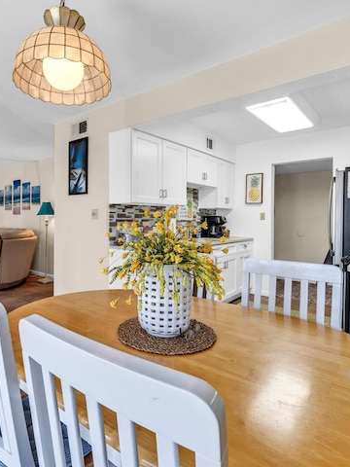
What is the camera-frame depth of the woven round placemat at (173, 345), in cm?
102.6
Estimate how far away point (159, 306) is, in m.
1.040
